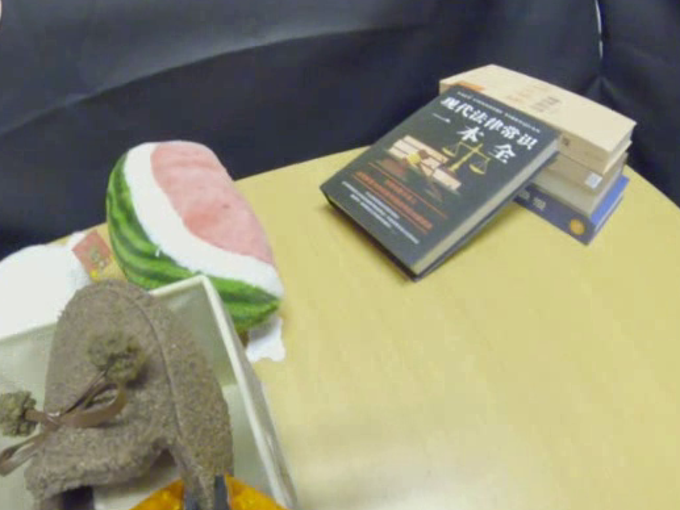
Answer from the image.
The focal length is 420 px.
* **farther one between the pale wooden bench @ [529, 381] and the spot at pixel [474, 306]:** The spot at pixel [474, 306]
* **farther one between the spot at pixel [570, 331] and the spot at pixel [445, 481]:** The spot at pixel [570, 331]
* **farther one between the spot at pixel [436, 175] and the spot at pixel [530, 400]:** The spot at pixel [436, 175]
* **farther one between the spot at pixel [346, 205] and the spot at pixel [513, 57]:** The spot at pixel [513, 57]
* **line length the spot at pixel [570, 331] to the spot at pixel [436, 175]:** 247 mm
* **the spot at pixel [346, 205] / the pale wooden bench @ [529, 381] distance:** 304 mm
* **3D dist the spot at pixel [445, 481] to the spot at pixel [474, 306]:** 205 mm
